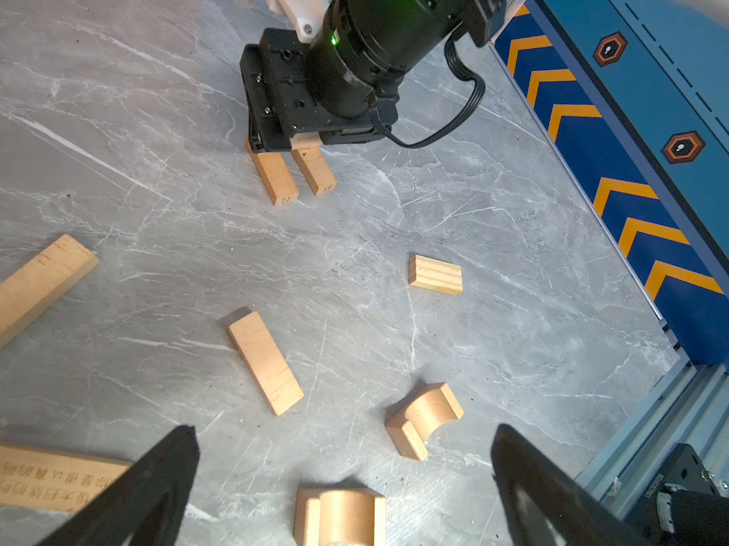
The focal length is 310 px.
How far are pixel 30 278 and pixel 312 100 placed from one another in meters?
0.22

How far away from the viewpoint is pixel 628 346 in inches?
18.06

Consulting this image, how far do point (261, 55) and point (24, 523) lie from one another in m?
0.31

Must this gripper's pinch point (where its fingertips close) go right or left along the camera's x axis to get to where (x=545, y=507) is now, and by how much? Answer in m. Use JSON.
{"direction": "right", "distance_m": 0.049}

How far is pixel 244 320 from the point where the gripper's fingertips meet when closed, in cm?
17.2

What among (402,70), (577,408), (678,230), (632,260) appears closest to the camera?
(402,70)

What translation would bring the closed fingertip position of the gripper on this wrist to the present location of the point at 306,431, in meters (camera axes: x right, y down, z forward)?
(-0.041, 0.070, 0.153)

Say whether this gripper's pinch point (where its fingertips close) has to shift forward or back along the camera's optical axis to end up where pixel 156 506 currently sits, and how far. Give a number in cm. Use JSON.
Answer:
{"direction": "back", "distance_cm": 2.0}

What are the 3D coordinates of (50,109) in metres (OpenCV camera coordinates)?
(-0.269, -0.131, 0.243)

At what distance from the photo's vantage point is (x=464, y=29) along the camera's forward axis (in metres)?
0.16

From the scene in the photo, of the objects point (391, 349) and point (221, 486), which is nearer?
point (221, 486)

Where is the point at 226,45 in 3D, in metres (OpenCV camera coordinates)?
(-0.162, -0.249, 0.344)

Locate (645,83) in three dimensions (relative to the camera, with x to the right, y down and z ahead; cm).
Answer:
(45.5, -28.8, 52.5)

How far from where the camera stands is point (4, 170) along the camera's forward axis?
215 mm

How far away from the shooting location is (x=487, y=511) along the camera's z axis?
28.9 centimetres

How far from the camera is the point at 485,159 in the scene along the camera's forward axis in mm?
473

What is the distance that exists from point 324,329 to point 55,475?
7.51 inches

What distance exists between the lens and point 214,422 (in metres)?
0.22

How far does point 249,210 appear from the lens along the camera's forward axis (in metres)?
0.29

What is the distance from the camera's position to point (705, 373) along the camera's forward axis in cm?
52.9

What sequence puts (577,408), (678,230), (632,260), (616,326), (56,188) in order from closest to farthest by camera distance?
1. (56,188)
2. (577,408)
3. (616,326)
4. (678,230)
5. (632,260)

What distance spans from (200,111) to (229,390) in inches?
10.17

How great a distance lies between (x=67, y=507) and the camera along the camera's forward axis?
0.17 meters

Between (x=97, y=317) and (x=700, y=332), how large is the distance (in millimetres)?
831

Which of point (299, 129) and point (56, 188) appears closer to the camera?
point (299, 129)

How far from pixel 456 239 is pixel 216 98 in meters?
0.31
